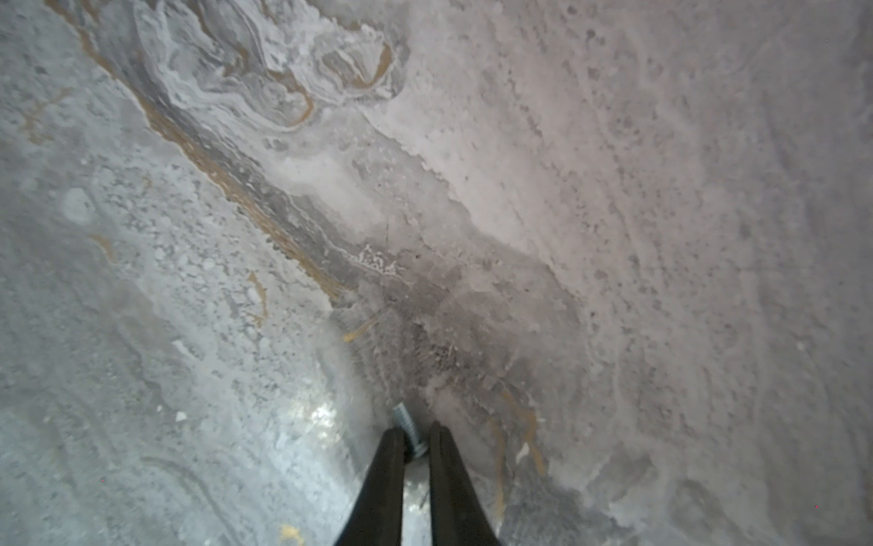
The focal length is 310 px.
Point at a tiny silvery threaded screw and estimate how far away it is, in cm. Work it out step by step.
Location: (402, 417)
Opposite edges: (396, 404), (422, 456)
Span in pixels = √((422 - 396)² + (456 - 404)²) = 58 px
Real span ≈ 1.8 cm
Depth = focal length × real span / span in pixels = 310 × 1.8 / 58 = 9.6 cm
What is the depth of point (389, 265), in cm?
9.5
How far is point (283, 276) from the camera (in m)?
0.096
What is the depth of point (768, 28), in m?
0.087
